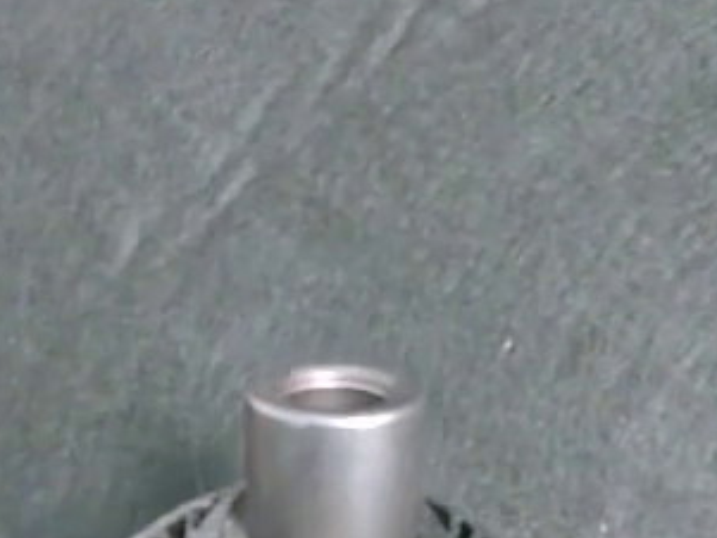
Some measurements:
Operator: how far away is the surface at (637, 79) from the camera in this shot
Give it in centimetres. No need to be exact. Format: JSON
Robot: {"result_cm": 17}
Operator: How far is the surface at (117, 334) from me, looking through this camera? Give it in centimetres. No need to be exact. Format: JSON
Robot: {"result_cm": 18}
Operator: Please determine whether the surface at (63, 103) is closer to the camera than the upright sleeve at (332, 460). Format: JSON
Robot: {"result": false}
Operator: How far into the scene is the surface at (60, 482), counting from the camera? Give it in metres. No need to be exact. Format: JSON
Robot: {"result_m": 0.17}
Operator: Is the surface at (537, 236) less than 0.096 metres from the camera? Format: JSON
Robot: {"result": false}
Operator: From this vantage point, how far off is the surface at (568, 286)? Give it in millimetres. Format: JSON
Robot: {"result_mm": 163}
